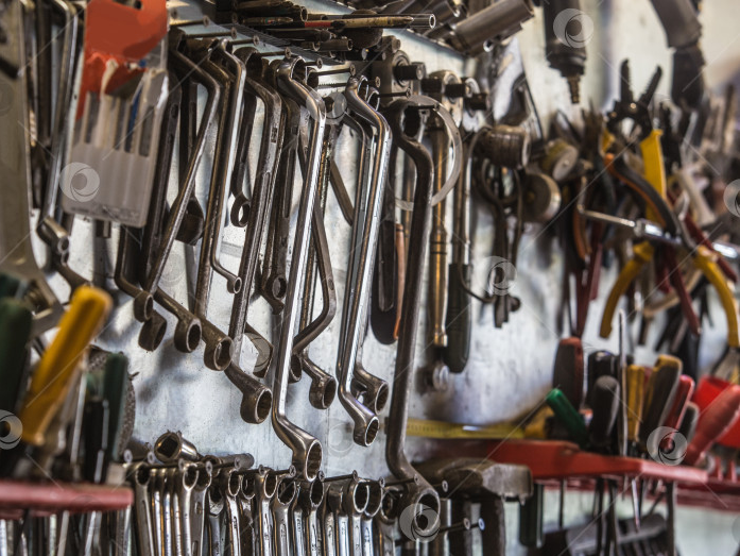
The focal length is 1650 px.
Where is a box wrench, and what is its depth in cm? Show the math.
Pixel: (414, 305)
Opposite edges: (411, 525), (420, 98)
Span in pixels = √((420 - 411)² + (525 - 98)²) = 427 px
Physical span ≈ 33.1 cm
Depth = focal length · physical span / span in pixels = 1650 · 33.1 / 427 = 127.9 cm
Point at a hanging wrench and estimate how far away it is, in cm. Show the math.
Pixel: (297, 266)
Opposite edges: (300, 62), (300, 479)
Span in pixels = 479 - 62 = 417 px
Physical span ≈ 29.3 cm
Depth = focal length · physical span / span in pixels = 1650 · 29.3 / 417 = 115.9 cm
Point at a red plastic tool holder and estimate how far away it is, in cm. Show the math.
Pixel: (569, 460)
Opposite edges: (446, 445), (705, 477)
Span in pixels = √((705 - 446)² + (477 - 445)²) = 261 px
Physical span ≈ 22.2 cm
Depth = focal length · physical span / span in pixels = 1650 · 22.2 / 261 = 140.3 cm
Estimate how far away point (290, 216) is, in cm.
121.1
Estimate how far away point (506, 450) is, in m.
1.459
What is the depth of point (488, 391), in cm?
149.9
